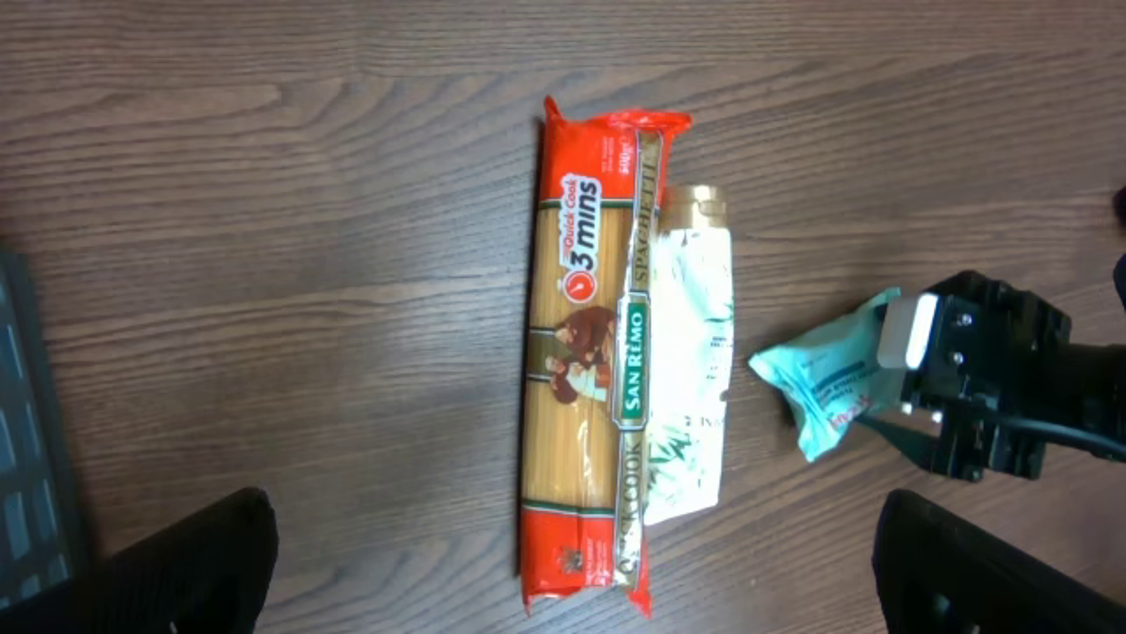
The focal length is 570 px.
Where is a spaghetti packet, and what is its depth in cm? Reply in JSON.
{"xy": [604, 150], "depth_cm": 33.4}
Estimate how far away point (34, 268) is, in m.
0.301
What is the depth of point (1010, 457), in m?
0.319
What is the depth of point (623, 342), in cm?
33.3
